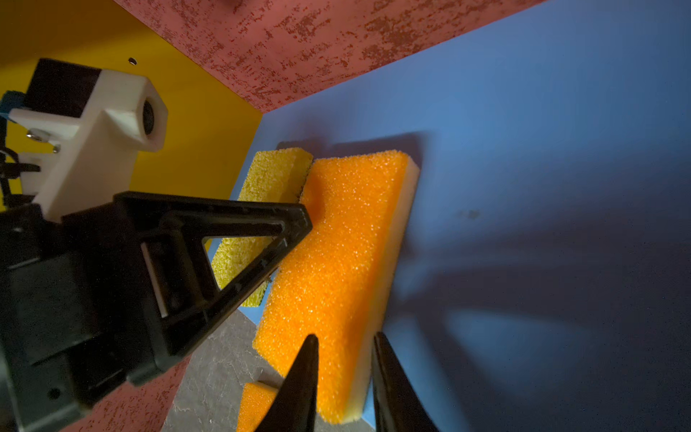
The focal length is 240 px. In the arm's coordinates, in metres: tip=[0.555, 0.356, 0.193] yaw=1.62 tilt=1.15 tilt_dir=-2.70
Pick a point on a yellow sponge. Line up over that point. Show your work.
Yellow sponge: at (269, 179)
Where the gripper would land: (356, 350)
Gap right in the image ≈ -0.087 m
Gap up in the image ≈ 0.125 m
Image right, in the arm's axes = (cos(yaw), sin(yaw)) = (cos(1.62), sin(1.62)) = (-0.049, 0.999)
Image up, in the arm's axes = (-sin(yaw), cos(yaw)) = (-0.999, -0.049)
Move = gap right × image right + gap up × image up = -0.087 × (-0.049, 0.999) + 0.125 × (-0.999, -0.049) = (-0.121, -0.093) m
Goal = tip + move = (0.555, 0.356) + (-0.121, -0.093) = (0.434, 0.263) m
Length of the move = √((-0.121)² + (-0.093)²) = 0.153 m
Already lined up (within 0.02 m)? 0.153 ≥ 0.02, so no
